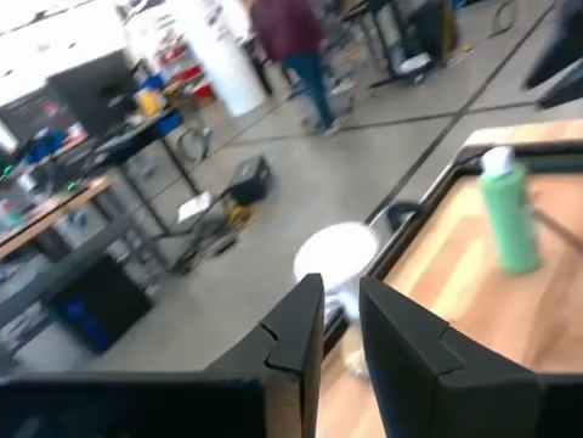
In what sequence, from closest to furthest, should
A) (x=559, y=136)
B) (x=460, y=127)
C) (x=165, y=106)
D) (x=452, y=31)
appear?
(x=559, y=136)
(x=460, y=127)
(x=165, y=106)
(x=452, y=31)

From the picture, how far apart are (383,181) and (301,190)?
2.387ft

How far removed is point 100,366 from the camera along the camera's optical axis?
2.387 m

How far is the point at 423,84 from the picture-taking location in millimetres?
3851

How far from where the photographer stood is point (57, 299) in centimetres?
231.7

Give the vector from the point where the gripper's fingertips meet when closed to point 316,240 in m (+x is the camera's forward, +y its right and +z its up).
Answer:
(0.328, 0.014, -0.004)

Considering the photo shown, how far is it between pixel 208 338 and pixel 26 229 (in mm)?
1280

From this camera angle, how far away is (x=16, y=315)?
2414 mm

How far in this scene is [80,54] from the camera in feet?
17.456

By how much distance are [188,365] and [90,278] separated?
0.894 meters

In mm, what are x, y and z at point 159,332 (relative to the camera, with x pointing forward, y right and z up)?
(2399, -796, -689)

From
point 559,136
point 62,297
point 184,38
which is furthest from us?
point 184,38

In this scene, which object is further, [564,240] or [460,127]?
[460,127]

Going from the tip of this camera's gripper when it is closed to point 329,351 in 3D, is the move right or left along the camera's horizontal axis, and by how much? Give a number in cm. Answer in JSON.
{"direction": "right", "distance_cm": 3.8}

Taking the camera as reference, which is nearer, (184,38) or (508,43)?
(508,43)

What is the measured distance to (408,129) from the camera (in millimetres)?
3139

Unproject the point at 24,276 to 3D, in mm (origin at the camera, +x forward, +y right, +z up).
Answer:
(2764, -1846, -401)

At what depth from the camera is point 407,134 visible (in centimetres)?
308.8

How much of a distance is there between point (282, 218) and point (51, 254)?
157.7cm

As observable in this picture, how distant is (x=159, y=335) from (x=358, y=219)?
139.5 centimetres

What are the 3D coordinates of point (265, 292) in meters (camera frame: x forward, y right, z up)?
(2.244, -0.146, -0.418)

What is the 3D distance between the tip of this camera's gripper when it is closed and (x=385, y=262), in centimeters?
51.7

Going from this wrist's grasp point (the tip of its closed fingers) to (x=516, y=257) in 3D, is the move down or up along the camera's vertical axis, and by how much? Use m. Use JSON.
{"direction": "down", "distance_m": 0.027}

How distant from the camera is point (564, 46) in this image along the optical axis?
0.366 meters

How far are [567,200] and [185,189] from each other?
3.949 m

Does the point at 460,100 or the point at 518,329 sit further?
the point at 460,100

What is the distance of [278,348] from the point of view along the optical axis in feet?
0.215
